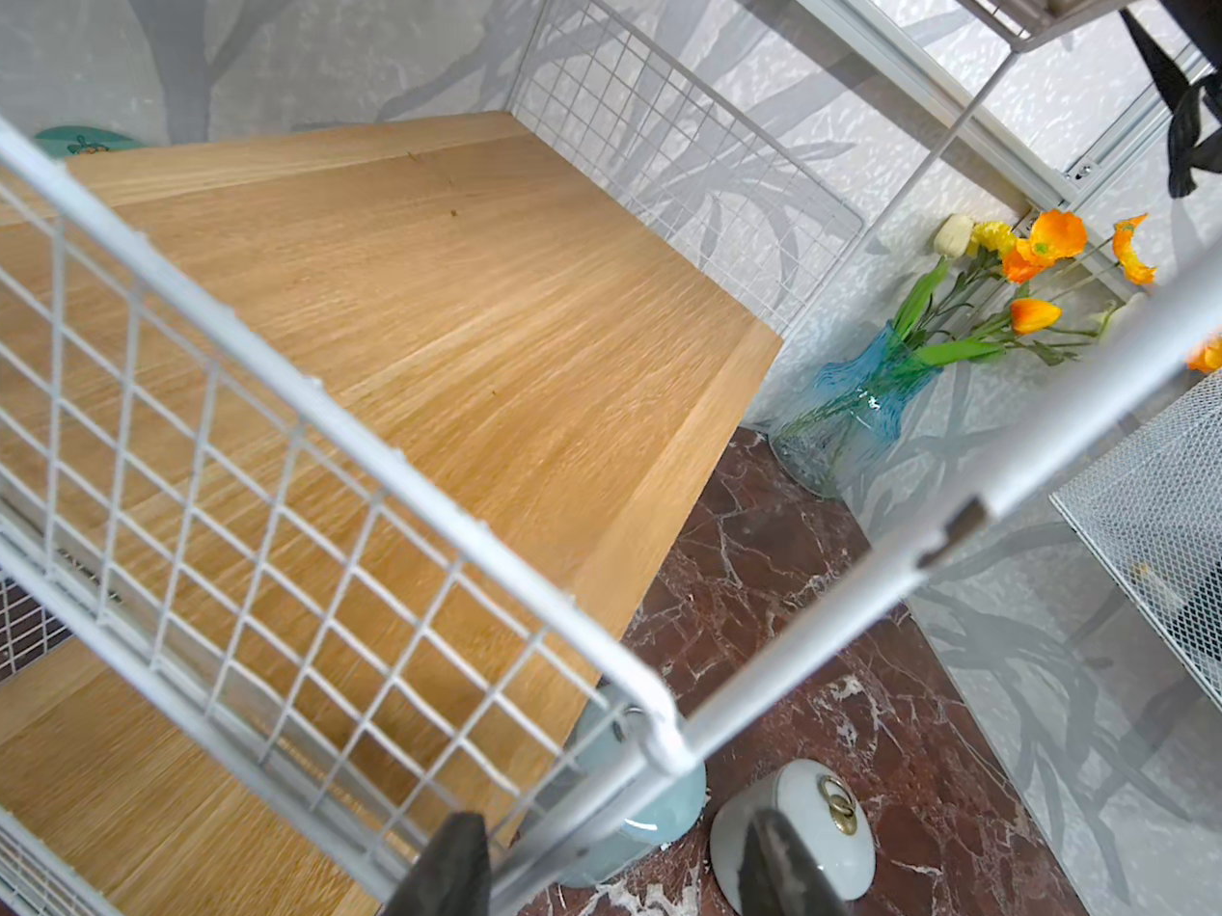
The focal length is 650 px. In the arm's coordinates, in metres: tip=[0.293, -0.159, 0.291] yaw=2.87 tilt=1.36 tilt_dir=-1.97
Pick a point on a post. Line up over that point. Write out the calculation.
Post: pixel (796, 642)
Spot straight below the gripper: (617, 842)
Error right in the picture ≈ -0.009 m (as if seen from straight overhead; perspective puts the point's pixel right of the landing spot)
Error up in the picture ≈ -0.002 m
Picture right, in the arm's axes = (cos(yaw), sin(yaw)) = (cos(2.87), sin(2.87)) = (-0.963, 0.268)
Picture up, in the arm's axes = (-sin(yaw), cos(yaw)) = (-0.268, -0.963)
Move = error right · picture right + error up · picture up = -0.009 · (-0.963, 0.268) + (-0.002) · (-0.268, -0.963) = (0.009, 0.000) m
New position = tip + move = (0.293, -0.159) + (0.009, 0.000) = (0.302, -0.159) m
Distance to move = √(0.009² + 0.000²) = 0.009 m
Lined up before the move (within 0.02 m)? 0.009 < 0.02, so yes
